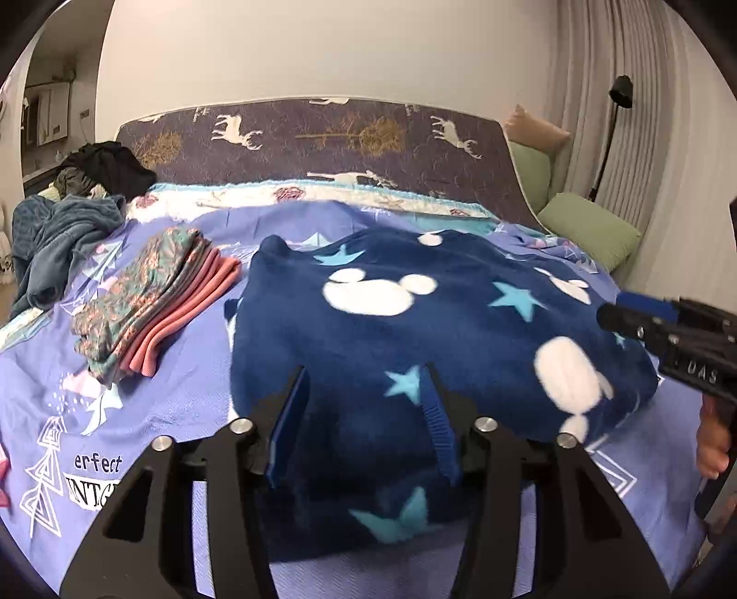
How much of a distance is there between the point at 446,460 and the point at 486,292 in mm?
179

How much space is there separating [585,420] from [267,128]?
4.181 ft

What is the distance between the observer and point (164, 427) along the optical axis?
16.7 centimetres

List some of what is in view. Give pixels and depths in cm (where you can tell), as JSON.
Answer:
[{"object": "navy fleece garment", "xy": [415, 332], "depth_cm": 18.6}, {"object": "floor lamp", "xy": [622, 92]}, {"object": "lilac bedsheet", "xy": [138, 424], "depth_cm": 17.0}, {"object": "teal blanket", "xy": [55, 240]}]

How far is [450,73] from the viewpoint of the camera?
1.07 m

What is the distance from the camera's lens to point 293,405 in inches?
3.58

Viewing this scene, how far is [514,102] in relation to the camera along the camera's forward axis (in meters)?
1.17

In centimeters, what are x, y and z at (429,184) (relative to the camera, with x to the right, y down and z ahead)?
(24.7, -44.7, 102.4)

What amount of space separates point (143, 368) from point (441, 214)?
2.860 feet

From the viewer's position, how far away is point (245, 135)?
95.3 cm

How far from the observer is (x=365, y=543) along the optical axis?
3.92 inches

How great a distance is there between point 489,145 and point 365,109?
0.62 meters

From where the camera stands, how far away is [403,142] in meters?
1.07

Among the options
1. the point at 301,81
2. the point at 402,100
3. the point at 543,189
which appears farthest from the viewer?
the point at 543,189

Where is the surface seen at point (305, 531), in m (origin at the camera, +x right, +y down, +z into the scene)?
(-0.029, 0.110, 0.099)

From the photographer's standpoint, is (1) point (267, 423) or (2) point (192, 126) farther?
(2) point (192, 126)

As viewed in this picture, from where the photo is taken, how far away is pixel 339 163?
998 mm

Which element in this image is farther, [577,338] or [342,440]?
[577,338]
